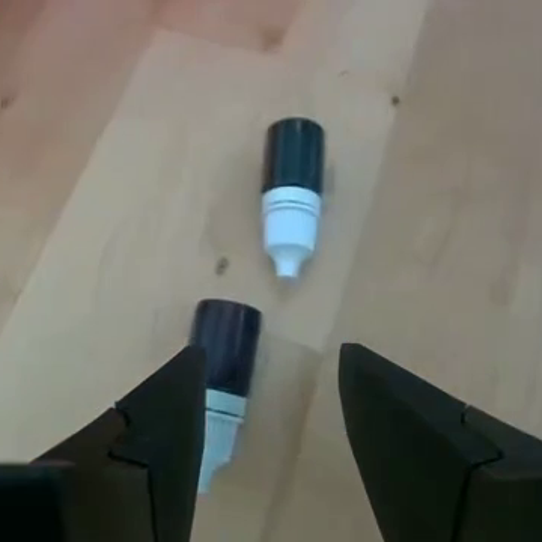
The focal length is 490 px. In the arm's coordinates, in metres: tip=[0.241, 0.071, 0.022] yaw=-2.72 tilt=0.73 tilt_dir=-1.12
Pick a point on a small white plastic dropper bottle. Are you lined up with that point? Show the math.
Small white plastic dropper bottle: at (291, 197)
Spot straight below the gripper: (262, 383)
Error right in the picture ≈ 0.008 m
Error up in the picture ≈ 0.049 m
Picture right, in the arm's axes = (cos(yaw), sin(yaw)) = (cos(-2.72), sin(-2.72)) = (-0.912, -0.409)
Picture up, in the arm's axes = (-sin(yaw), cos(yaw)) = (0.409, -0.912)
Move = error right × picture right + error up × picture up = 0.008 × (-0.912, -0.409) + 0.049 × (0.409, -0.912) = (0.013, -0.048) m
Target = tip + move = (0.241, 0.071) + (0.013, -0.048) = (0.254, 0.023) m
Length of the move = √(0.013² + (-0.048)²) = 0.050 m
Lined up (within 0.02 m)? 0.050 ≥ 0.02, so no
